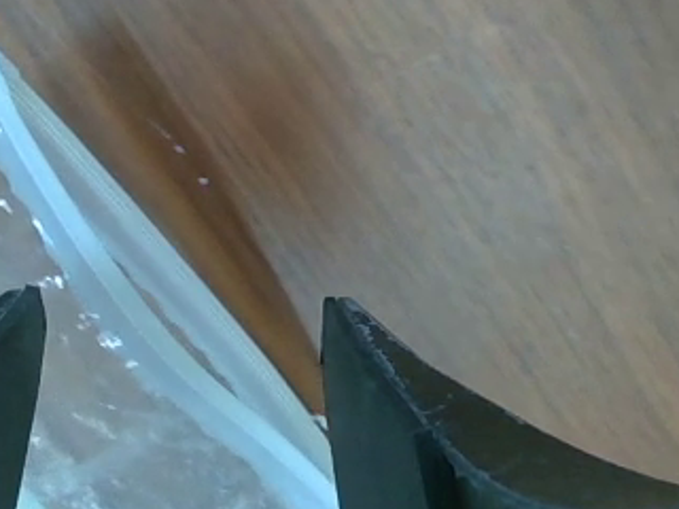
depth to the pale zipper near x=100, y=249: 6 in.
